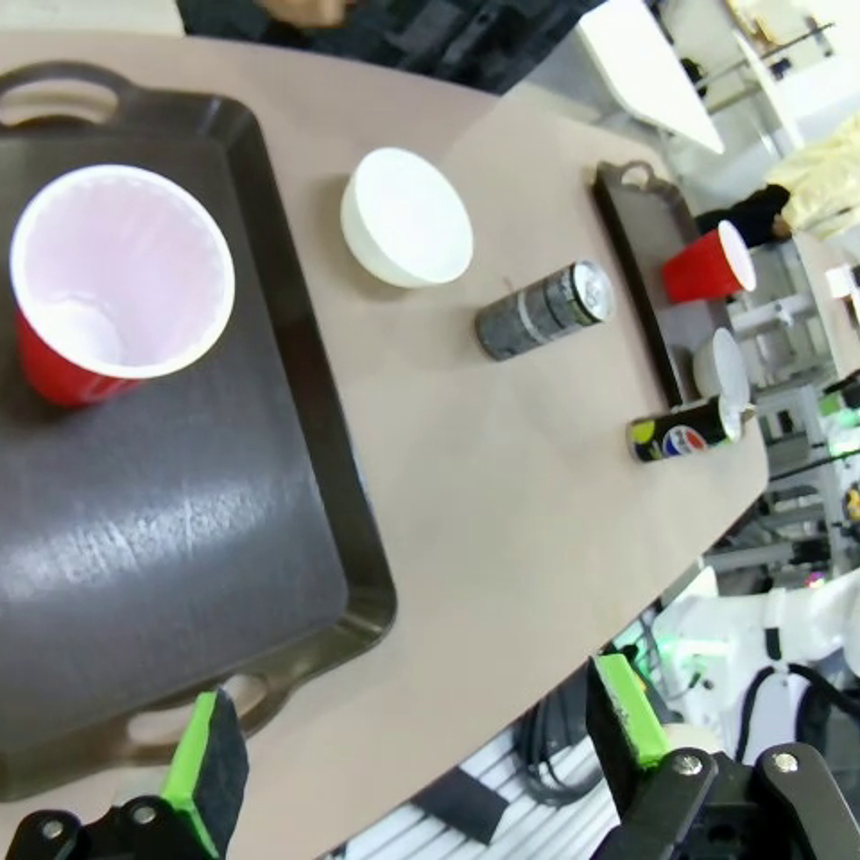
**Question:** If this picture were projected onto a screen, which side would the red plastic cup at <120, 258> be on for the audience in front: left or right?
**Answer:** Left.

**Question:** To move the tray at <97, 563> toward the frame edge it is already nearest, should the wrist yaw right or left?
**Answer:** Right.

